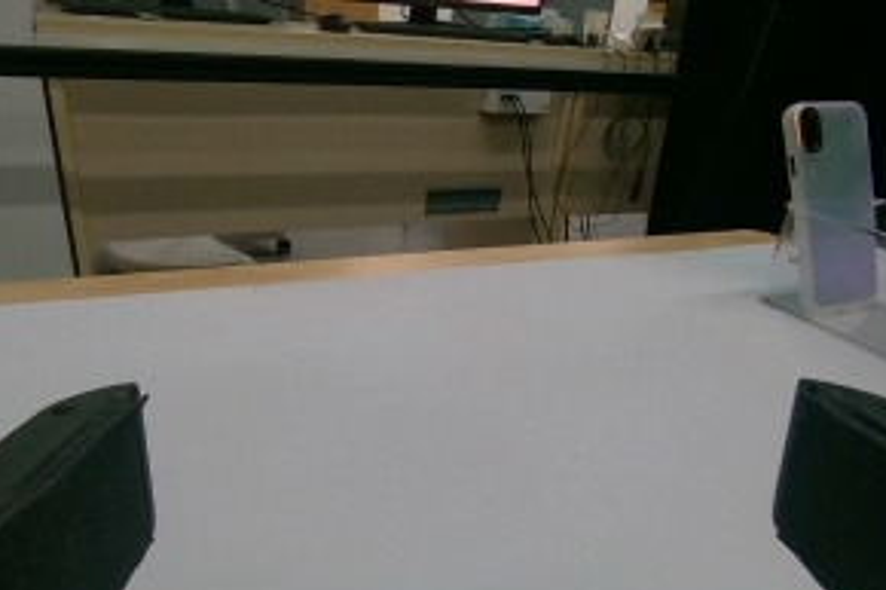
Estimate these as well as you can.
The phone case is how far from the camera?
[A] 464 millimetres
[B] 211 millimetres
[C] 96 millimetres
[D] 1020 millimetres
[A]

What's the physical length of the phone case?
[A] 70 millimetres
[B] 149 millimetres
[B]

